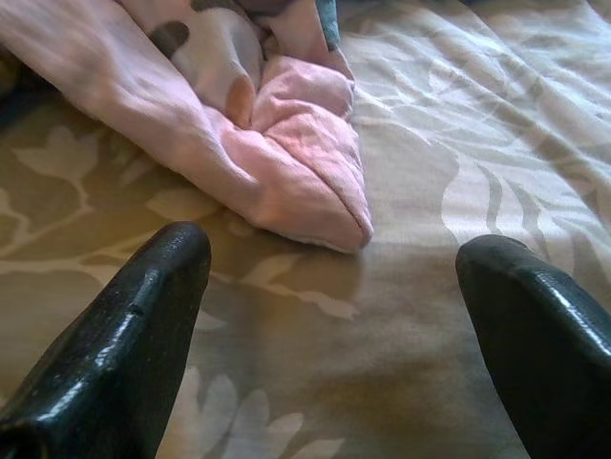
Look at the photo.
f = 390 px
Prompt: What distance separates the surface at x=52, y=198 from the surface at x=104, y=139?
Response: 0.031 metres

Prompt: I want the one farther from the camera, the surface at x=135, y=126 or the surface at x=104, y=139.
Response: The surface at x=104, y=139

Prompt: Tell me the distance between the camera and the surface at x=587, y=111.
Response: 0.208 metres

